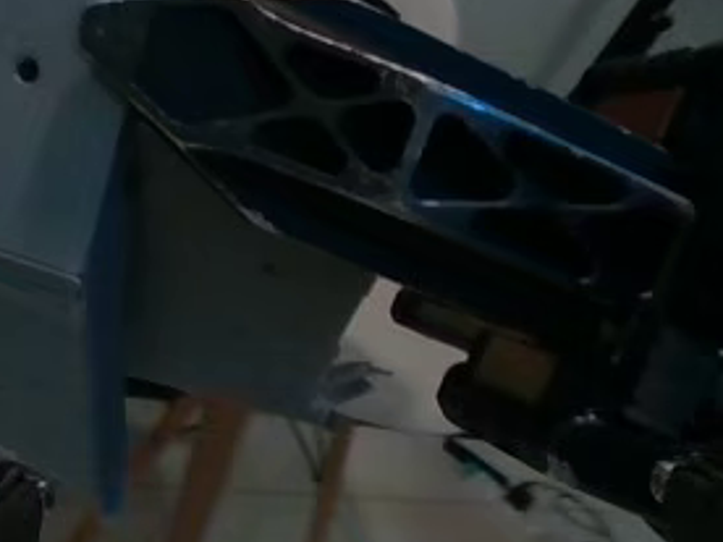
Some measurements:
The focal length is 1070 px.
**How far away from the viewer does the point at (45, 247) sit?**
The point at (45, 247) sits about 0.121 m away.

**Is the separation between the point at (305, 51) and the camera under 0.22 m? (yes/no)**
Yes

**Estimate the distance from the camera to the point at (92, 179).**
0.118 m, roughly.

